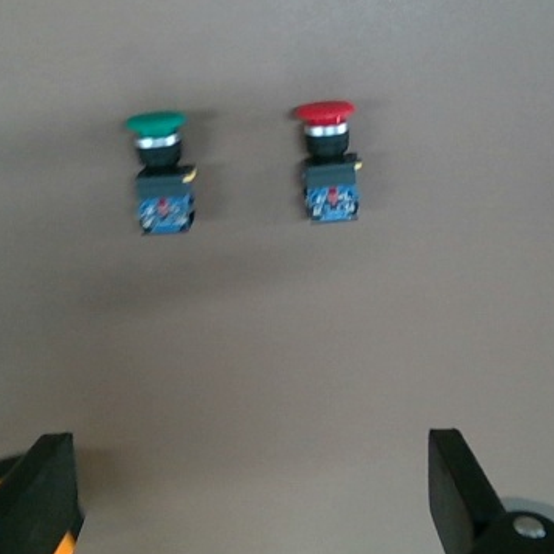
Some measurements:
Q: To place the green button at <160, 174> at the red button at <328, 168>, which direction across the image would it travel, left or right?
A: Right
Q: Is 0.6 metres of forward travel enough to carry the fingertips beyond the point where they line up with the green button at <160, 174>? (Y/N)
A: Y
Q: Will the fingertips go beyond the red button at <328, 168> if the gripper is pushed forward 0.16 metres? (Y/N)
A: N
